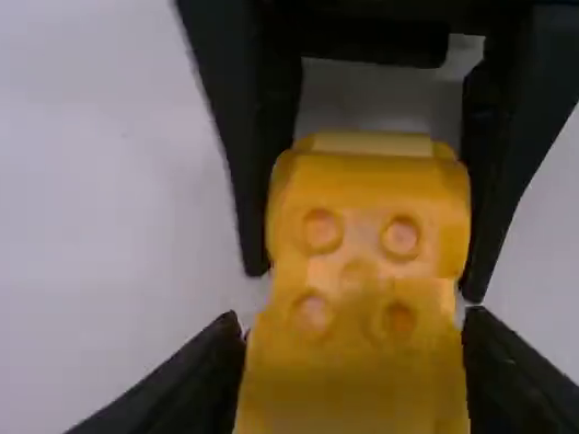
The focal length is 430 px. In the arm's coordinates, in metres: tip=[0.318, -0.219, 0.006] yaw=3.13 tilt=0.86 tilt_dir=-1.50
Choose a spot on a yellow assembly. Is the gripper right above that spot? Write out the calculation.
Yellow assembly: pixel (359, 289)
Going straight down, the gripper lands at: (354, 333)
Offset right in the picture ~ 0.001 m
Offset up in the picture ~ 0.009 m
Picture right, in the arm's axes = (cos(yaw), sin(yaw)) = (cos(3.13), sin(3.13)) = (-1.000, 0.012)
Picture up, in the arm's axes = (-sin(yaw), cos(yaw)) = (-0.012, -1.000)
Move = offset right * picture right + offset up * picture up = 0.001 * (-1.000, 0.012) + 0.009 * (-0.012, -1.000) = (-0.001, -0.009) m
Goal = tip + move = (0.318, -0.219) + (-0.001, -0.009) = (0.317, -0.228) m
Length of the move = sqrt((-0.001)**2 + (-0.009)**2) = 0.009 m
Lined up (within 0.02 m)? 0.009 < 0.02, so yes
